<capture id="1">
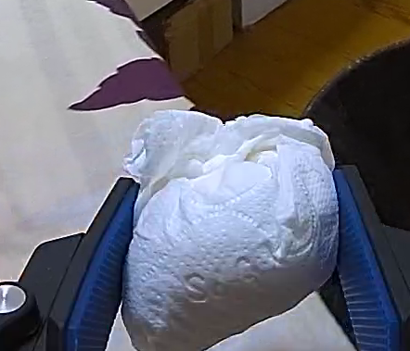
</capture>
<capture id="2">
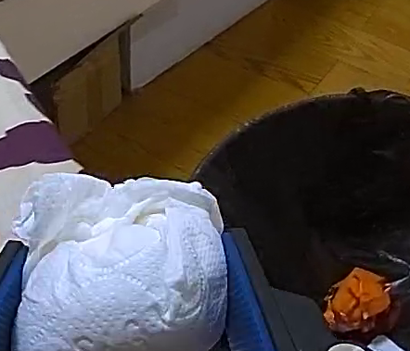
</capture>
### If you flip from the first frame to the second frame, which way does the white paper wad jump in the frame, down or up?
Down.

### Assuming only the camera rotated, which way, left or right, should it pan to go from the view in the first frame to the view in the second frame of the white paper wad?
Right.

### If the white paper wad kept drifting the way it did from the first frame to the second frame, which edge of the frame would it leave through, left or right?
Left.

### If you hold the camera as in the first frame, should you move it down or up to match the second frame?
Up.

